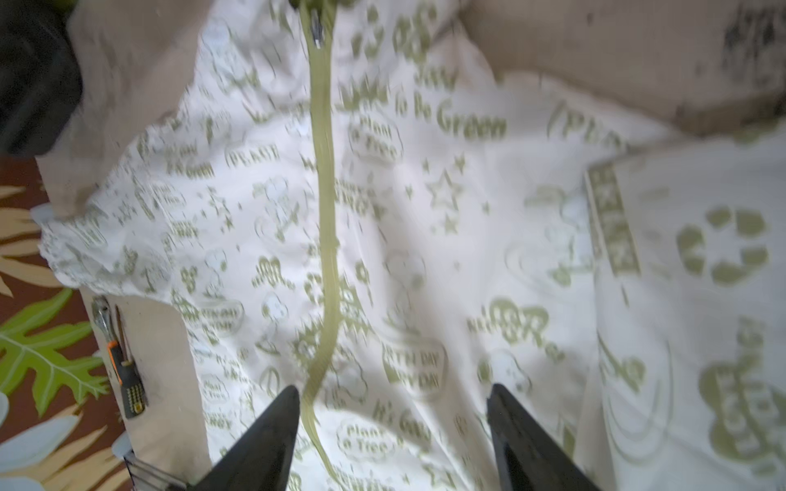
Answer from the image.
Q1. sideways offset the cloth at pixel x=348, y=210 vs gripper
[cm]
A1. 3.7 cm left, more or less.

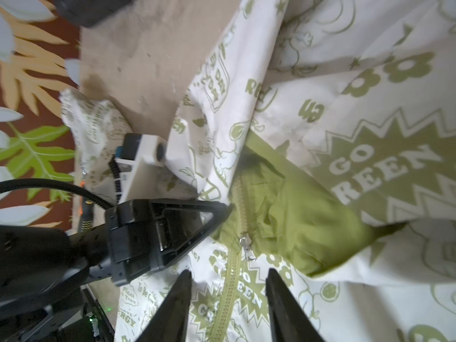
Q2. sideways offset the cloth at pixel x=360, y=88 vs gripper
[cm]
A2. 7.2 cm right, more or less.

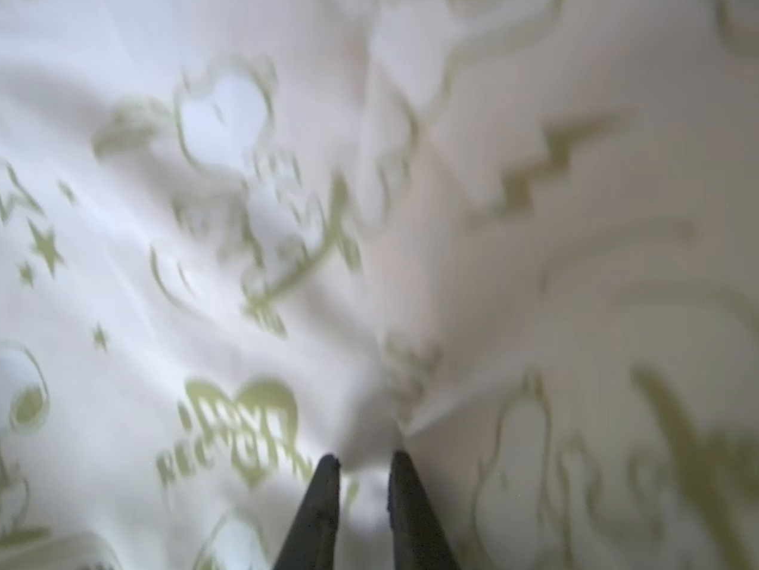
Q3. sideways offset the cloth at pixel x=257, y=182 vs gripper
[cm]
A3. 2.2 cm left, more or less.

